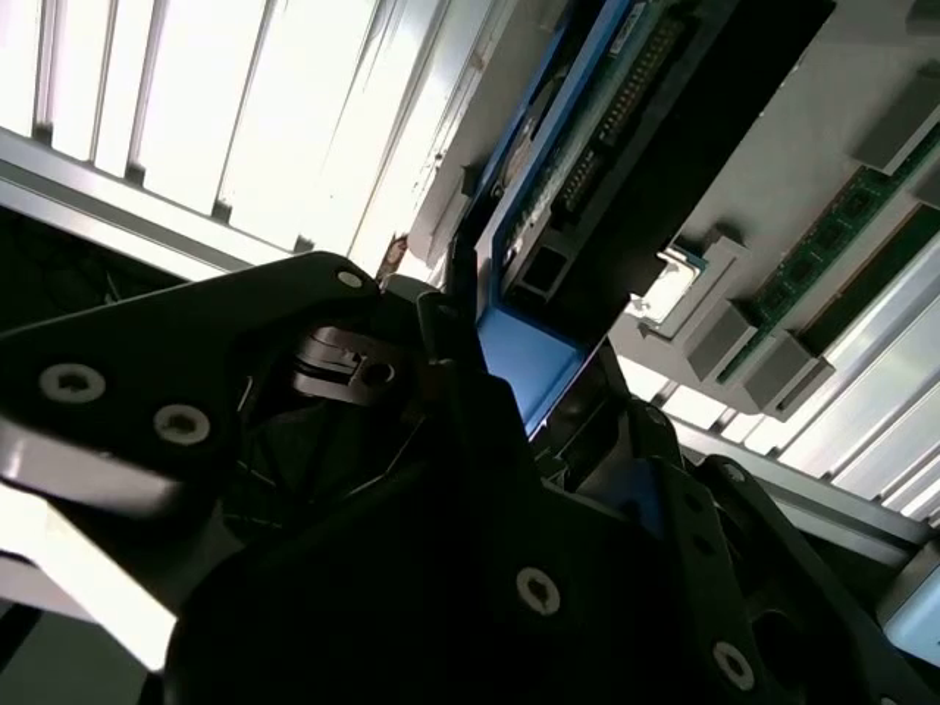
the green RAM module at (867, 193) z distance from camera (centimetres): 23.0
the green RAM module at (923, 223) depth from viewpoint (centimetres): 24.4
